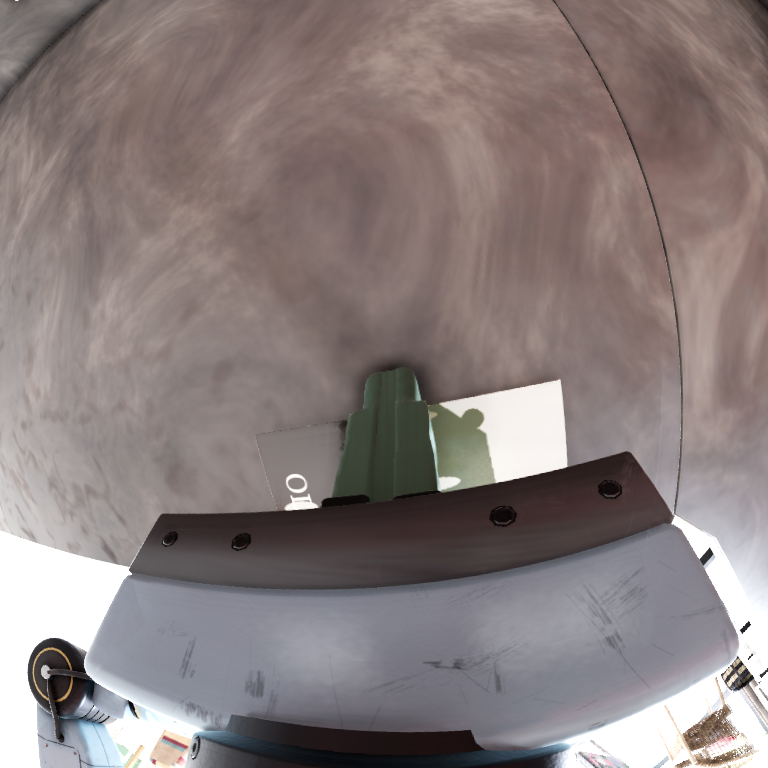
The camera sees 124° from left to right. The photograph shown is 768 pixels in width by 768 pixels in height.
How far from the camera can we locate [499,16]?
118 millimetres

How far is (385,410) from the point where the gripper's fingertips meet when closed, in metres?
0.03

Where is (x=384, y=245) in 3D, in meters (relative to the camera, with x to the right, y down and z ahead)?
(0.000, -0.061, 0.147)

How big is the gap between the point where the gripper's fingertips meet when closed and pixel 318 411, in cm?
3.7

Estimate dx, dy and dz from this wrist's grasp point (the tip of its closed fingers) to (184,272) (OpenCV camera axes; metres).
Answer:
(-0.109, -0.061, 0.006)

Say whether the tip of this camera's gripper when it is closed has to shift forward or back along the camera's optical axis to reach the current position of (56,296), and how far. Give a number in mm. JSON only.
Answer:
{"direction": "forward", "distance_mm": 20}

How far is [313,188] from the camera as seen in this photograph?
0.15 m

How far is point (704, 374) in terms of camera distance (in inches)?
5.39

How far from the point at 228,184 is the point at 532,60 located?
179mm

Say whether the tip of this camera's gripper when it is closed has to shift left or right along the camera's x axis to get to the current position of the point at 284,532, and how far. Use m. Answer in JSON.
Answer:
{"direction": "left", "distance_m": 0.024}

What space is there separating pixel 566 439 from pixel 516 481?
109 millimetres

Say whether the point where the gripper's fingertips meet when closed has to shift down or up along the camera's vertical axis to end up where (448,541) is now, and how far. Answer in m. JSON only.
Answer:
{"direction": "down", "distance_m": 0.023}

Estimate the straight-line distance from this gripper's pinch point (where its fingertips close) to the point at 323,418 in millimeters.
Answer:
36

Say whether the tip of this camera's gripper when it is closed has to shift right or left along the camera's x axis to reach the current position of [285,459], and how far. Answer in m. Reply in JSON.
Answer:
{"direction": "left", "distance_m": 0.053}

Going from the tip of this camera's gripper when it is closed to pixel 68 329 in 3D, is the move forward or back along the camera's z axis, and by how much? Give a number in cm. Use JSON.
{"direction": "forward", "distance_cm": 2.1}

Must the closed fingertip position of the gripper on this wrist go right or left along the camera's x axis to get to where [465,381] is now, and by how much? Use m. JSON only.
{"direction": "right", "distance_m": 0.031}

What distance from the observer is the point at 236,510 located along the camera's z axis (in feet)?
0.57

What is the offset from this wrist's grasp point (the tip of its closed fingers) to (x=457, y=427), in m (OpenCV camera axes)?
(0.028, 0.017, 0.002)

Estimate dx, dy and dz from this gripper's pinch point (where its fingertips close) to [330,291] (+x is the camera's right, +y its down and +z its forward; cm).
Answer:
(-2.8, -4.4, 0.0)

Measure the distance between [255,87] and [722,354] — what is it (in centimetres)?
30.3
